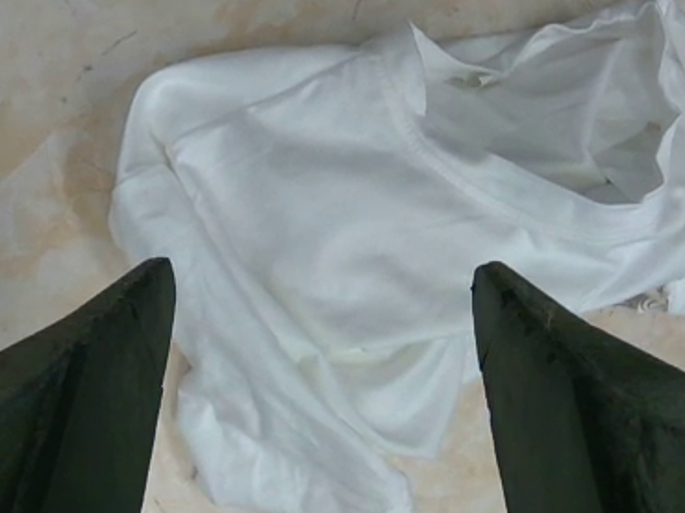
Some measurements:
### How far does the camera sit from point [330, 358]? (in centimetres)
about 31.0 centimetres

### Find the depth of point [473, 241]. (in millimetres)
about 324 millimetres

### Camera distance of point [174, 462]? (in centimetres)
about 34.6 centimetres

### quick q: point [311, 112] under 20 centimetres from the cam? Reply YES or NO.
NO

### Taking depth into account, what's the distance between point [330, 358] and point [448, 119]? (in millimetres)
about 136 millimetres

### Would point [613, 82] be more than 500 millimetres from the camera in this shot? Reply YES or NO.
NO

